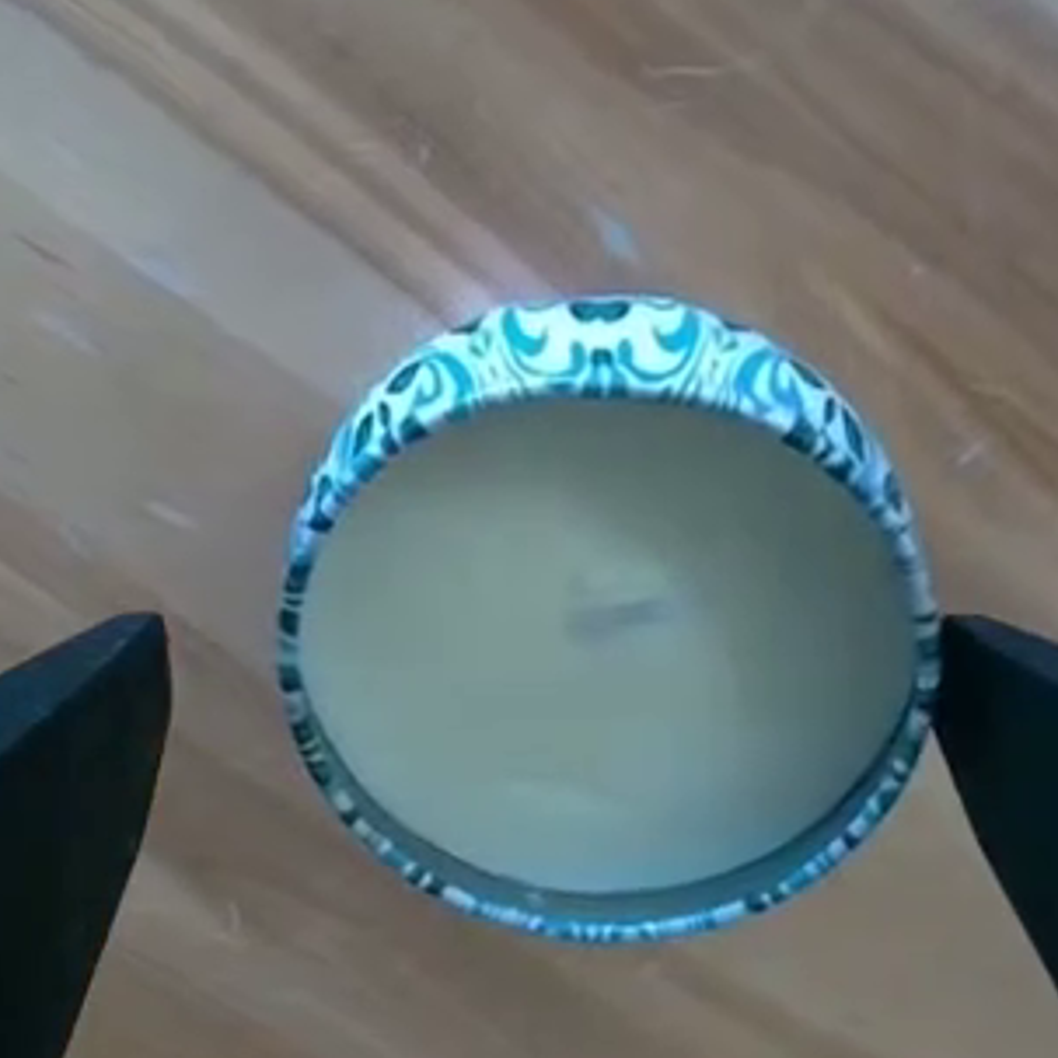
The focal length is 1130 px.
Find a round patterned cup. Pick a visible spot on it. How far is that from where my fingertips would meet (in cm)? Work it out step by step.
Where the fingertips would meet: pixel (578, 656), depth ~ 10.9 cm
Round patterned cup: pixel (640, 350), depth ~ 9.6 cm
Forward = object depth - fingertip depth = 9.6 - 10.9 = -1.3 cm
Right of the fingertips ~ 0.4 cm
Down from the fingertips ~ -2.8 cm
Distance = sqrt(forward**2 + right**2 + down**2) = sqrt((-1.3)**2 + 0.4**2 + (-2.8)**2) = 3.1 cm
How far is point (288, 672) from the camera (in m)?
0.11
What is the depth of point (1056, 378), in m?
0.12
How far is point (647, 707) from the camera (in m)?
0.11
